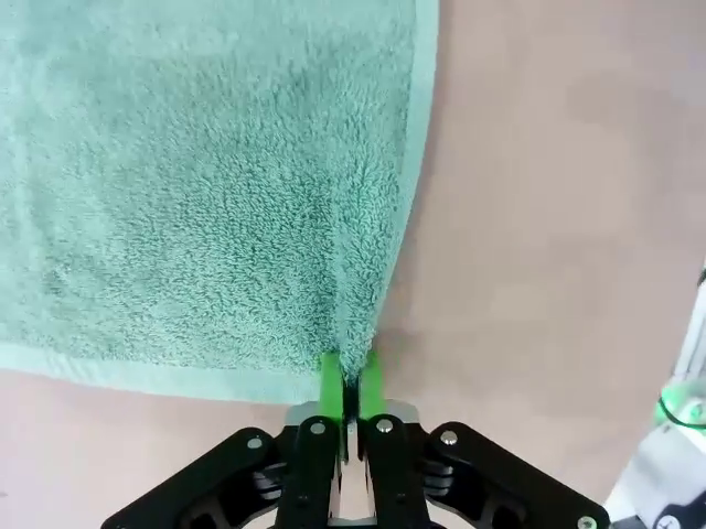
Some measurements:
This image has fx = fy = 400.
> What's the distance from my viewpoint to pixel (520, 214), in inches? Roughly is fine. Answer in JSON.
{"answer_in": 6}
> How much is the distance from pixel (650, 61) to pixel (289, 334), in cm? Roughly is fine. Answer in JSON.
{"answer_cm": 19}
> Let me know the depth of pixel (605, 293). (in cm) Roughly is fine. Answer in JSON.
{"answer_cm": 15}
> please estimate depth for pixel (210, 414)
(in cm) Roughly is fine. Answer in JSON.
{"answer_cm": 17}
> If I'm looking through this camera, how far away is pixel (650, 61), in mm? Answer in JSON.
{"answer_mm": 117}
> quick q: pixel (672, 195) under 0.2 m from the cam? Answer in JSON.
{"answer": true}
